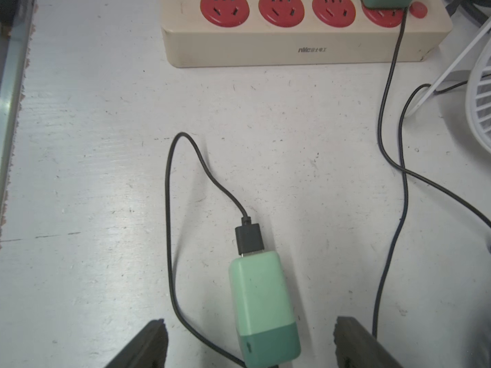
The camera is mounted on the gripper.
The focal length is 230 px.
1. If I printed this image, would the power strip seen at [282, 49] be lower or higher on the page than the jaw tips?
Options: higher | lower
higher
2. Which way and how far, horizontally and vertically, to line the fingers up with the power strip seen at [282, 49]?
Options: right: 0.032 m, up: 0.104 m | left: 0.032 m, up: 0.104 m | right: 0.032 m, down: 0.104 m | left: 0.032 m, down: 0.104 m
right: 0.032 m, up: 0.104 m
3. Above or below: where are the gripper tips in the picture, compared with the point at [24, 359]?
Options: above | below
above
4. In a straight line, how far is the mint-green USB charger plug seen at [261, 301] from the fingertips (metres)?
0.019 m
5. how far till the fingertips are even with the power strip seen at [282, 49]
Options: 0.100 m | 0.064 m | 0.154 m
0.154 m
